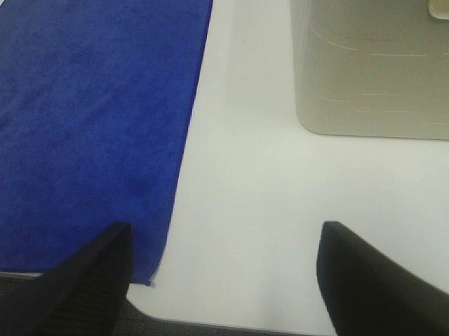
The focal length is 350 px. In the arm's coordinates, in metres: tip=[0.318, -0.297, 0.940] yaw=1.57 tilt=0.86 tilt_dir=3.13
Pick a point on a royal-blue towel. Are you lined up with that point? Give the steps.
Royal-blue towel: pixel (99, 73)
Spot straight below the gripper: (216, 306)
Offset right in the picture ≈ -0.153 m
Offset up in the picture ≈ 0.282 m
Picture right, in the arm's axes = (cos(yaw), sin(yaw)) = (cos(1.57), sin(1.57)) = (0.001, 1.000)
Picture up, in the arm's axes = (-sin(yaw), cos(yaw)) = (-1.000, 0.001)
Move = offset right · picture right + offset up · picture up = -0.153 · (0.001, 1.000) + 0.282 · (-1.000, 0.001) = (-0.282, -0.153) m
Target = tip + move = (0.318, -0.297) + (-0.282, -0.153) = (0.036, -0.450) m
Length of the move = √((-0.282)² + (-0.153)²) = 0.321 m
Lined up (within 0.02 m)? 0.321 ≥ 0.02, so no
